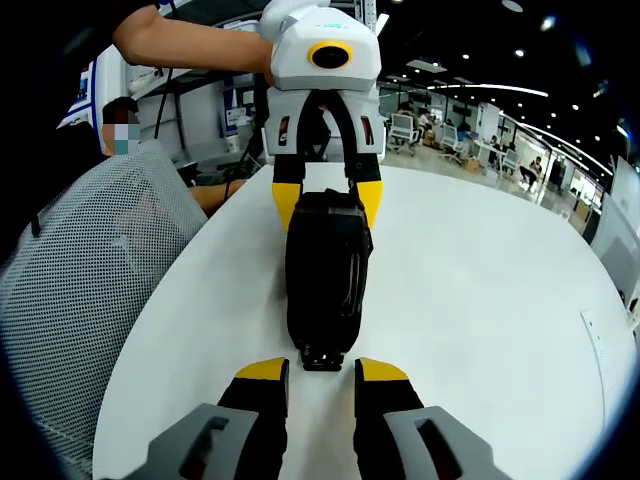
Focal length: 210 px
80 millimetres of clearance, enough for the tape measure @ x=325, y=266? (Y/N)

Y.

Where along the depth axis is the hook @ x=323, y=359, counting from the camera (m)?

0.122 metres.

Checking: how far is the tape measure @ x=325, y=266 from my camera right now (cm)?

11.2 centimetres.

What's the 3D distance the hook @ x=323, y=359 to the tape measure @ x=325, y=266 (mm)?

61 millimetres.

